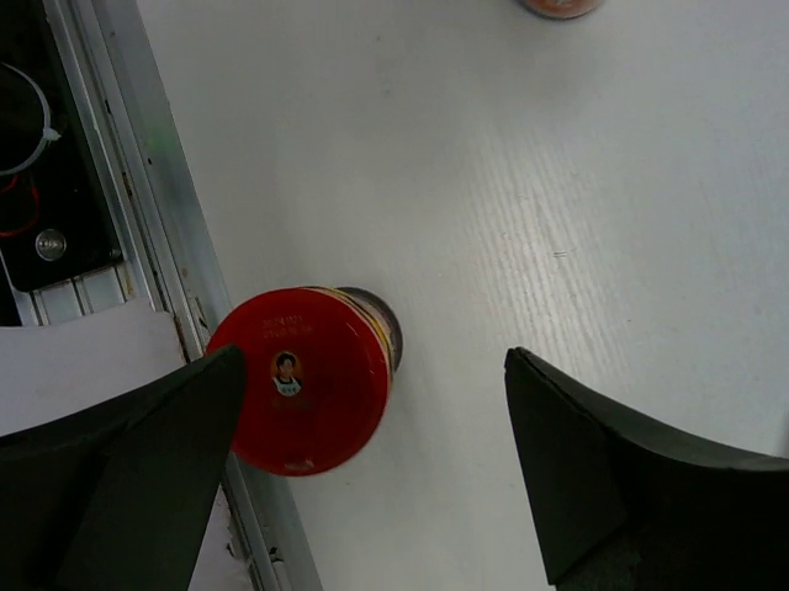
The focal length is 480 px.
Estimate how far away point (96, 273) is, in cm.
30.7
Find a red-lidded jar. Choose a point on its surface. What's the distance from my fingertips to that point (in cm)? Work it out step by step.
Where the fingertips would meet: pixel (374, 356), depth ≈ 14.9 cm
Red-lidded jar: pixel (322, 347), depth ≈ 15.9 cm
Ahead = object depth − fingertip depth = 15.9 − 14.9 = 1.0 cm
Right of the fingertips ≈ -1.8 cm
Down from the fingertips ≈ -0.2 cm
Straight-line distance = √(ahead² + right² + down²) = √(1.0² + (-1.8)² + (-0.2)²) = 2.1 cm
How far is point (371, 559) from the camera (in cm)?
30.3
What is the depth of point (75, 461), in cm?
7.1
